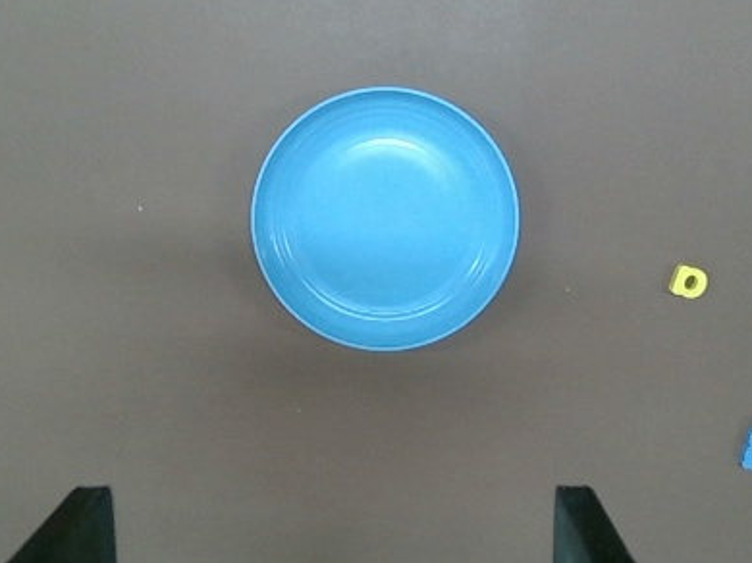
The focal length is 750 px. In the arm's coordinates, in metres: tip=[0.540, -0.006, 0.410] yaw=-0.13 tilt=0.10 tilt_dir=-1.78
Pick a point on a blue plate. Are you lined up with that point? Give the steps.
Blue plate: at (384, 220)
Spot straight below the gripper: (374, 199)
Gap right in the picture ≈ 0.007 m
Gap up in the picture ≈ -0.016 m
Picture right, in the arm's axes = (cos(yaw), sin(yaw)) = (cos(-0.13), sin(-0.13)) = (0.992, -0.130)
Picture up, in the arm's axes = (-sin(yaw), cos(yaw)) = (0.130, 0.992)
Move = gap right × picture right + gap up × picture up = 0.007 × (0.992, -0.130) + (-0.016) × (0.130, 0.992) = (0.005, -0.017) m
Goal = tip + move = (0.540, -0.006) + (0.005, -0.017) = (0.545, -0.023) m
Length of the move = √(0.005² + (-0.017)²) = 0.018 m
Lined up (within 0.02 m)? 0.018 < 0.02, so yes
